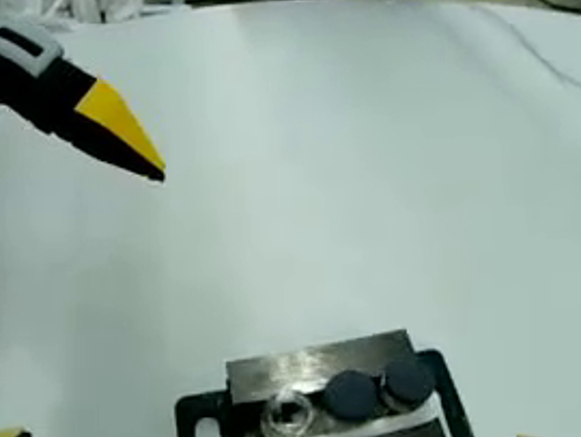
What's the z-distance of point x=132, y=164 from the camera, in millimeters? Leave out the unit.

183

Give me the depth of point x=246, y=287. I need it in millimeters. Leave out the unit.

255

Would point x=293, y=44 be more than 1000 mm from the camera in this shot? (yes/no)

no

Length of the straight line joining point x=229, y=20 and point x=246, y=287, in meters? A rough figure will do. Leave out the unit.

0.39

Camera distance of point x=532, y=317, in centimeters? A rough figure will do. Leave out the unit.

24

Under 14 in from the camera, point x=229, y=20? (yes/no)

no

